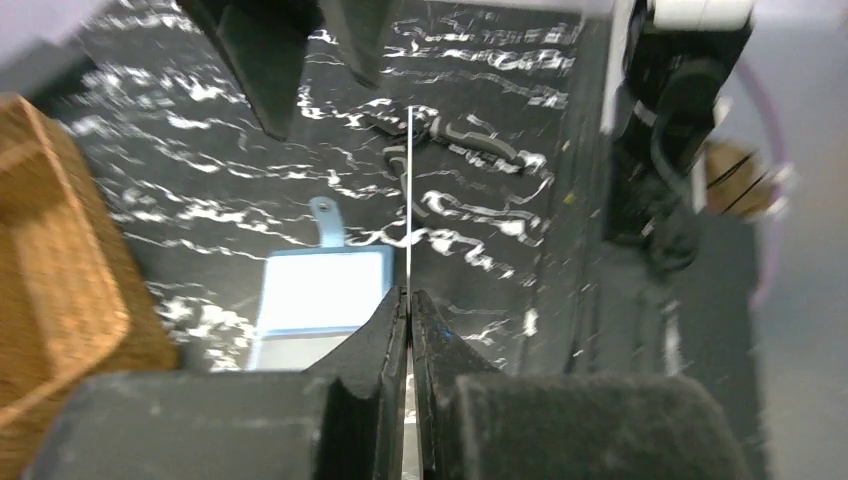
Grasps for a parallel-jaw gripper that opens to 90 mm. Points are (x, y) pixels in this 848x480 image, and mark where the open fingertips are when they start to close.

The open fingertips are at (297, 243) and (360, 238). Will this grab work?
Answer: No

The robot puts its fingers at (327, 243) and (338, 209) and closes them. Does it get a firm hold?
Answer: Yes

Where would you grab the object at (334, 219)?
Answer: [[304, 232], [356, 217]]

